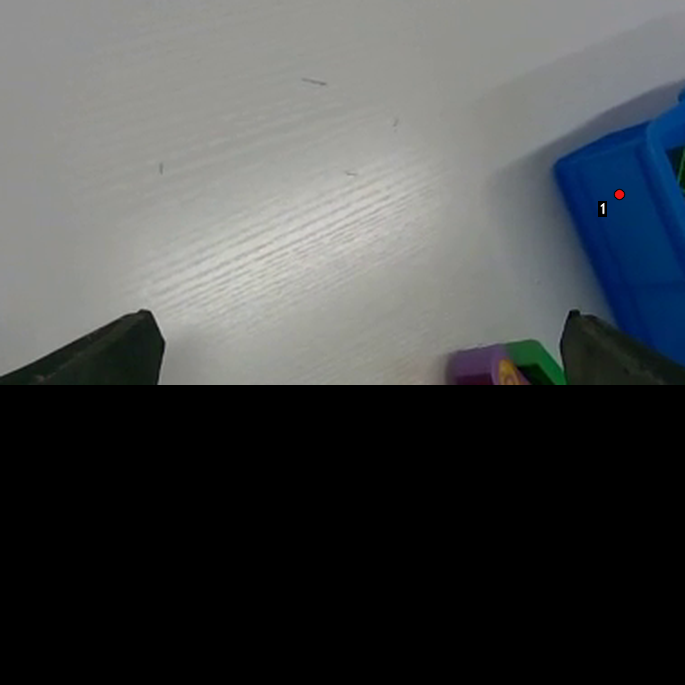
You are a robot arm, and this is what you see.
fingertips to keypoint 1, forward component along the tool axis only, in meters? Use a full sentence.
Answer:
In the gripper's forward direction, the gap from the tips to keypoint 1 measures 0.191 m.
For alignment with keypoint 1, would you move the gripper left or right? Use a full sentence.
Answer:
Horizontally, keypoint 1 is offset from the gripper to the right.
